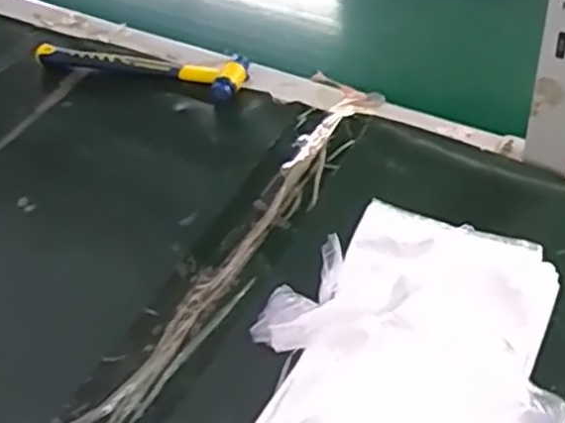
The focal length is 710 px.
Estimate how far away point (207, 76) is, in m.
0.769
